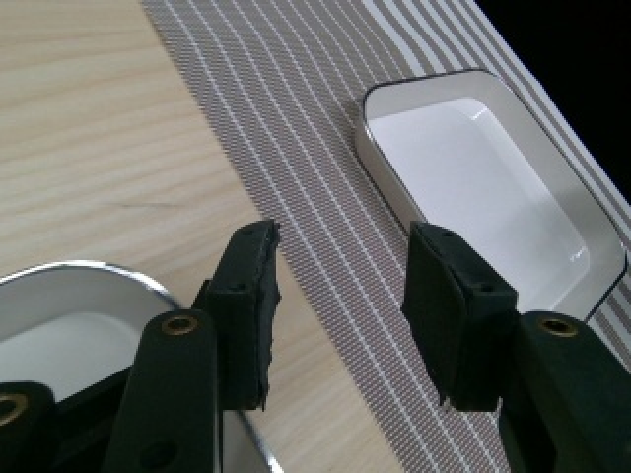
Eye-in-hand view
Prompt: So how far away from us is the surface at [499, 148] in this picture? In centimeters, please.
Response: It's about 28.5 cm away.

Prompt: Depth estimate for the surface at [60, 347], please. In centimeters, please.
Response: Its depth is about 11.4 cm.

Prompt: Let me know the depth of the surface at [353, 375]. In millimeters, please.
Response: Looks like 160 mm.

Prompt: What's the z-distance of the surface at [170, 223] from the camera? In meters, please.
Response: 0.152 m.

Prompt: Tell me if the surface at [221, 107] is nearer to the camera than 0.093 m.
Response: no

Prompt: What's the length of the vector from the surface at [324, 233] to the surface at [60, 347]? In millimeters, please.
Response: Roughly 105 mm in a straight line.

